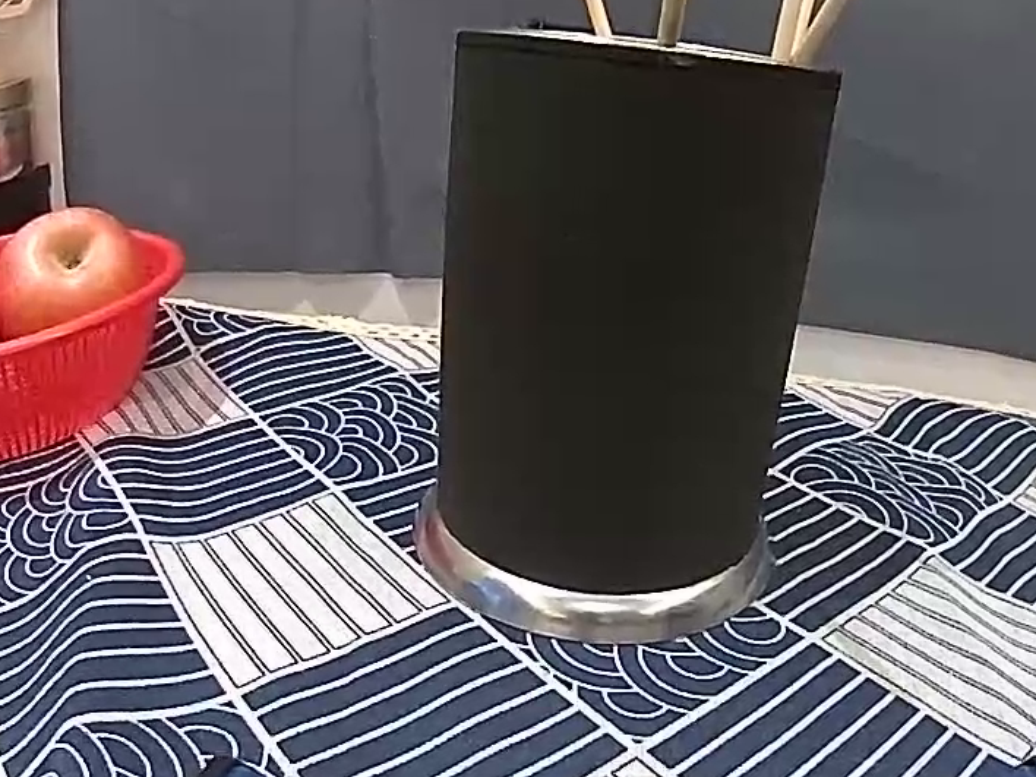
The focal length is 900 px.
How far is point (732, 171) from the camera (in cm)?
20.4
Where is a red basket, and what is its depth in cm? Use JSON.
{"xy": [3, 381], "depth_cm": 26.3}
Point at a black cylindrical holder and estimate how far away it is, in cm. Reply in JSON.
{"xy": [632, 308], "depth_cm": 21.6}
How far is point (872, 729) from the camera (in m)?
0.237
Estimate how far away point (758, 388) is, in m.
0.249
